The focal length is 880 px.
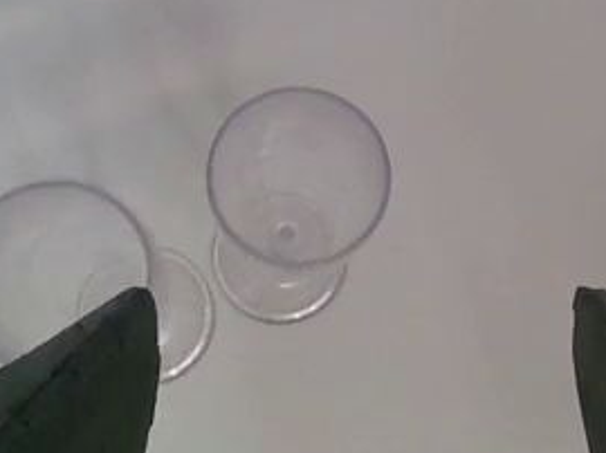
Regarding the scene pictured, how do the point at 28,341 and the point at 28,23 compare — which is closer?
the point at 28,341

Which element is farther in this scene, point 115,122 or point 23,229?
point 115,122

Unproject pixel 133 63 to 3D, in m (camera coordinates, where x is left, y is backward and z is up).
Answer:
(0.090, -0.475, 0.087)

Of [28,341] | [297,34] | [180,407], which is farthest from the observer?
[297,34]

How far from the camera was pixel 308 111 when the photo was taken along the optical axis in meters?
0.257

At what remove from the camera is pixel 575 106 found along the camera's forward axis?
0.483m

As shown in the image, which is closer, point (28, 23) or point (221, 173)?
point (221, 173)

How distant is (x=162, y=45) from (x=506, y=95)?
0.191m

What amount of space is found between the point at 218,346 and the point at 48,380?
350 millimetres

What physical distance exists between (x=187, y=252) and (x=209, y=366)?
0.060 m

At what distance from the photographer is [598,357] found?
0.428ft

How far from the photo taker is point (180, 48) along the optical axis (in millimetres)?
477

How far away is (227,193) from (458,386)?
0.245 meters

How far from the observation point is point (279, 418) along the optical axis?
0.449m

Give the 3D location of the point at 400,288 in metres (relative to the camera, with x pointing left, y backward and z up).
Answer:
(-0.052, -0.462, -0.032)

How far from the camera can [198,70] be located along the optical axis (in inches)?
18.72

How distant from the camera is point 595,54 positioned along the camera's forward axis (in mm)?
488

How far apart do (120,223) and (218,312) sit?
0.690 ft

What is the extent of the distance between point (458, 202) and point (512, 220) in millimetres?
31

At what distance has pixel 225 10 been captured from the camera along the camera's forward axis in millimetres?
482

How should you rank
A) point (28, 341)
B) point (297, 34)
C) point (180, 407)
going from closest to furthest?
point (28, 341) < point (180, 407) < point (297, 34)

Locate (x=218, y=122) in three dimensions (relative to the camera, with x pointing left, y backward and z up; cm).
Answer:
(4.4, -47.2, 5.6)

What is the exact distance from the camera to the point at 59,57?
47.3cm
